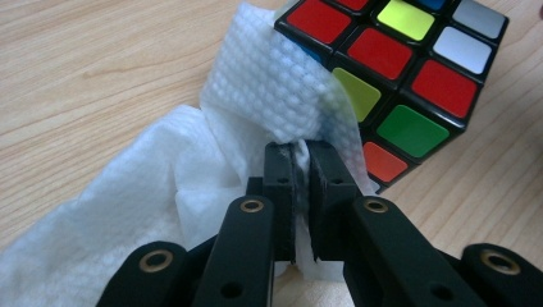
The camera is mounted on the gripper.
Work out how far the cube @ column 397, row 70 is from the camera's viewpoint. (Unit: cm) 8.0 cm
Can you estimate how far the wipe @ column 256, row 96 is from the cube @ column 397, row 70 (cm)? 4.3 cm
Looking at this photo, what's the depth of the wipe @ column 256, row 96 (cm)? 9.1 cm
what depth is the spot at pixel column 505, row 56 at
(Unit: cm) 16.9 cm
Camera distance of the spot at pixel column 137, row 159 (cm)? 9.3 cm
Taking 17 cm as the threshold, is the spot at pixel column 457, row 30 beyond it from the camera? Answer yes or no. no
